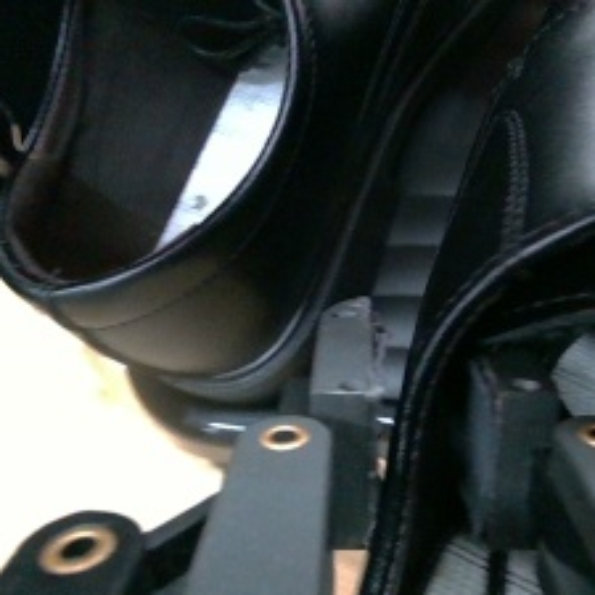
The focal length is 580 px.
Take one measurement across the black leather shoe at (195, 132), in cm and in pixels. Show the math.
True size ~ 10.6 cm
Edge pixels: (55, 70), (385, 218)
Apparent size = sqrt((385 - 55)**2 + (218 - 70)**2) = 362 px
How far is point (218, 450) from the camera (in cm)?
19.5
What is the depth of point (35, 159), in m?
0.153
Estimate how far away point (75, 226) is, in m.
0.161
